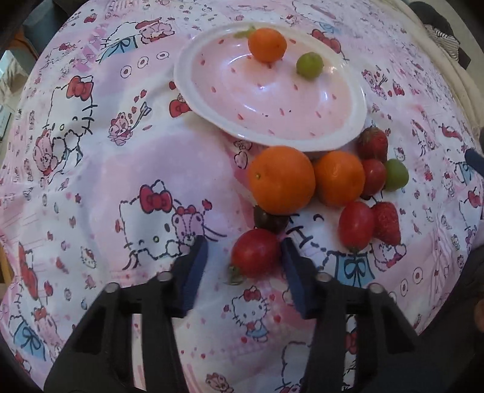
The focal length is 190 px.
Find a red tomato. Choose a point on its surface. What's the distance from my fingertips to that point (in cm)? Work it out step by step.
Where the fingertips would meet: pixel (243, 242), depth ≈ 13.1 cm
Red tomato: pixel (256, 253), depth ≈ 10.4 cm
Ahead = object depth − fingertip depth = 10.4 − 13.1 = -2.7 cm
Right of the fingertips ≈ 0.8 cm
Down from the fingertips ≈ -0.1 cm
Total distance = √(ahead² + right² + down²) = √((-2.7)² + 0.8² + (-0.1)²) = 2.8 cm
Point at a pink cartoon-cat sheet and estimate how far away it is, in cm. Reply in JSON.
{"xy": [113, 175], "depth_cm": 11.3}
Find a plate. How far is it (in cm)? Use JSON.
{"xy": [259, 102], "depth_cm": 16.3}
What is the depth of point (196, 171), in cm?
13.0
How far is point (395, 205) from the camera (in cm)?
14.3
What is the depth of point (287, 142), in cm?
13.0
